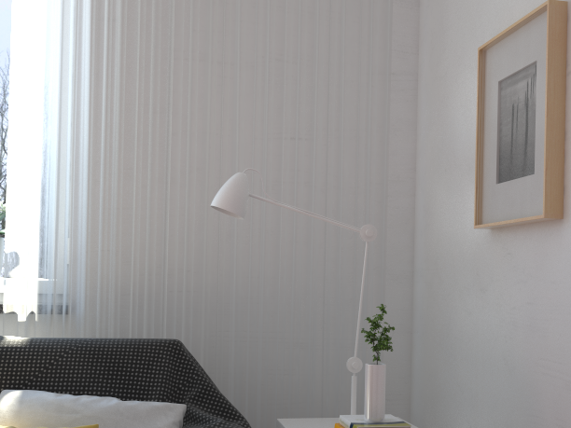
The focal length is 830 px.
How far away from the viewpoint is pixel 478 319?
7.92ft

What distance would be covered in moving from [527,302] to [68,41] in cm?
169

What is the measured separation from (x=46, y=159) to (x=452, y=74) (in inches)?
53.3

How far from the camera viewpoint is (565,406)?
1.88 metres

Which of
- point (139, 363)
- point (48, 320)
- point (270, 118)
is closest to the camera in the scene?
point (139, 363)

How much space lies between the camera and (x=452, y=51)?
2.75 metres

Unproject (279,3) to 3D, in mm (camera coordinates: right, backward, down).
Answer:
(-18, -2927, -725)

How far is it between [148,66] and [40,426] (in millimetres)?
1241

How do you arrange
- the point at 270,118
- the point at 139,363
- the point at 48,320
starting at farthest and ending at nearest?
the point at 270,118
the point at 48,320
the point at 139,363

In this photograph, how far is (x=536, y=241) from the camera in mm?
2079

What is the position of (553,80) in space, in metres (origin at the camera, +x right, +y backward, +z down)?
(0.64, -1.97, -0.32)

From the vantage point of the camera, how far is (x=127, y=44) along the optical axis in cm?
283

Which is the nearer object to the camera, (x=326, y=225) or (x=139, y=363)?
(x=139, y=363)

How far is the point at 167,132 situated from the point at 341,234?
0.69 meters

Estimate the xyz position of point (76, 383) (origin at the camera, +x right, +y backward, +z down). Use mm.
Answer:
(-606, -2426, 495)

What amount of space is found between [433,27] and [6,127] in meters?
1.56

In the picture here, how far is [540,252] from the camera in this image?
2.05 m

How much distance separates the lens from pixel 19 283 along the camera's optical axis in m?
2.72

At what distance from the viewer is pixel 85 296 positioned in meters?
2.78

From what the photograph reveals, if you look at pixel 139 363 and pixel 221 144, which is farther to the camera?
pixel 221 144

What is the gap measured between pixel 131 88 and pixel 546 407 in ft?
5.52

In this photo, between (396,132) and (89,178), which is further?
(396,132)

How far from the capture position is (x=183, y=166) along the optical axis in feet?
9.28
